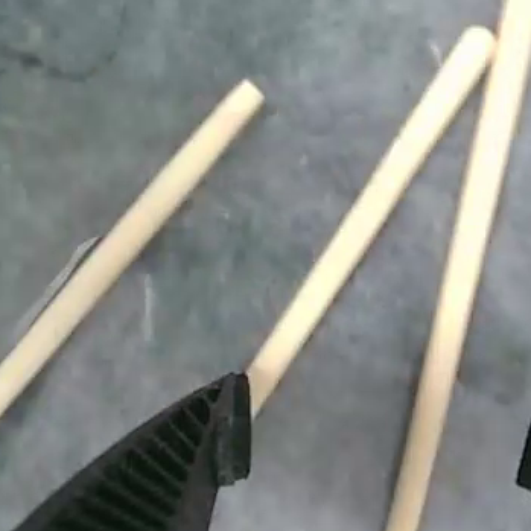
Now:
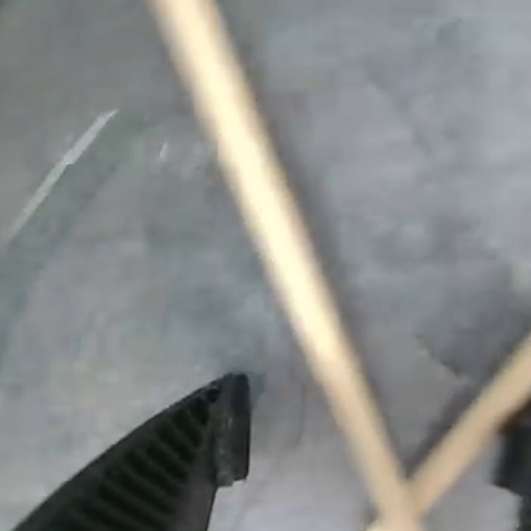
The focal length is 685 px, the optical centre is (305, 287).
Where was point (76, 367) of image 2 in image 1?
hidden
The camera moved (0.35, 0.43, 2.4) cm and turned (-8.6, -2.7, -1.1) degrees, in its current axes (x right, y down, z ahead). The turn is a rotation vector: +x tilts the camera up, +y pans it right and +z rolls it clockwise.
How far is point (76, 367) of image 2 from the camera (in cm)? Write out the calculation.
Same point in image 1: hidden, so can't triangulate
Depth ≈ 11.5 cm
